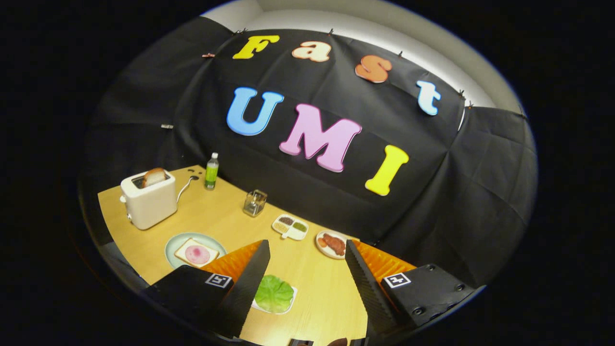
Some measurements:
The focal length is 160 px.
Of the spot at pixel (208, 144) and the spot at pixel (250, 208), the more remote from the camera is the spot at pixel (208, 144).
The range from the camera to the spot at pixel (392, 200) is 0.771 metres.
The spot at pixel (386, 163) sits 0.735 metres from the camera.
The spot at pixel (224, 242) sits 0.454 metres from the camera.
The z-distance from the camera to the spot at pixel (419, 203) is 0.700 metres.
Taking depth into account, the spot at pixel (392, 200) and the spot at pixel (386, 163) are 0.242 metres apart.
